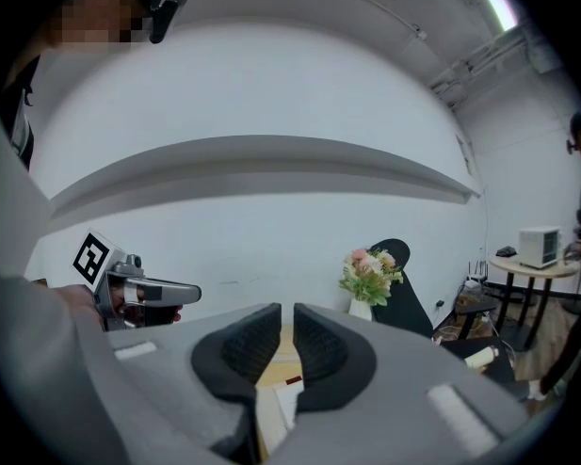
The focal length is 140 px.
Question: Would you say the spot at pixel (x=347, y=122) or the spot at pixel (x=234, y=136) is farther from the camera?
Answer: spot at pixel (x=347, y=122)

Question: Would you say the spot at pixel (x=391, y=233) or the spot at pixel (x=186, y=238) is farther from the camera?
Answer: spot at pixel (x=391, y=233)

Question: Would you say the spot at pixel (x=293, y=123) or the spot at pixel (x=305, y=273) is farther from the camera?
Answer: spot at pixel (x=305, y=273)

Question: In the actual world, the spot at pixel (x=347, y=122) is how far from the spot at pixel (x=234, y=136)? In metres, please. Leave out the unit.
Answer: 0.466

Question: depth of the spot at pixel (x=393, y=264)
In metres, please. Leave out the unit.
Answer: 0.345

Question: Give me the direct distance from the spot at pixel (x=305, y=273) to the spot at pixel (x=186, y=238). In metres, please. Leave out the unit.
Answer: 0.521

